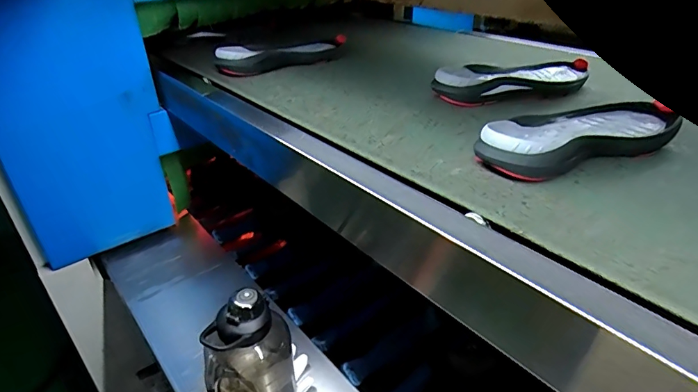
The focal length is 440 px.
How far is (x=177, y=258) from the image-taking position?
3.403 ft

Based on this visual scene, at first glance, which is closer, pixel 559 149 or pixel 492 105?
pixel 559 149

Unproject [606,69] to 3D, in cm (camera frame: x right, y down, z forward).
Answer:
(46.9, -23.1, 80.3)

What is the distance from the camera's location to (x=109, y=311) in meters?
1.088

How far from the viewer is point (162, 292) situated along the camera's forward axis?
0.941 metres

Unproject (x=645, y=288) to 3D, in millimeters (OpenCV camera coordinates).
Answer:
(240, 74, 357)

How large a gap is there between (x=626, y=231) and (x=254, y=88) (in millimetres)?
607

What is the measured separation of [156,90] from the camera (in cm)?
92.5

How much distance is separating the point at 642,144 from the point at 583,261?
23.7cm

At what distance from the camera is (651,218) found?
440mm

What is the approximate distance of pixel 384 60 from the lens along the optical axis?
0.904 m

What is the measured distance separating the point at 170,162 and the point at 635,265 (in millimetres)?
956

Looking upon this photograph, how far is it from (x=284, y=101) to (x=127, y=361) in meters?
0.885

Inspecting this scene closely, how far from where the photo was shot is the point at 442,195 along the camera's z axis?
0.492m

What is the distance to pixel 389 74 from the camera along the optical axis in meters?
0.844

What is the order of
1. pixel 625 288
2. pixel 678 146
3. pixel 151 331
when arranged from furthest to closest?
pixel 151 331, pixel 678 146, pixel 625 288

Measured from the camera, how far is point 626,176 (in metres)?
0.512

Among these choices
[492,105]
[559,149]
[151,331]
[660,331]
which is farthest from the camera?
[151,331]

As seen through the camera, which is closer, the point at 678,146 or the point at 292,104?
the point at 678,146

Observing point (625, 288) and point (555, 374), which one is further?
point (555, 374)

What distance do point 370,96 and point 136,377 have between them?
3.297 feet

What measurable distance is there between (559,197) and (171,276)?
81.6 cm

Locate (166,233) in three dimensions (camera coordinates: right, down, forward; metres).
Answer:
(-0.465, 0.096, 1.123)
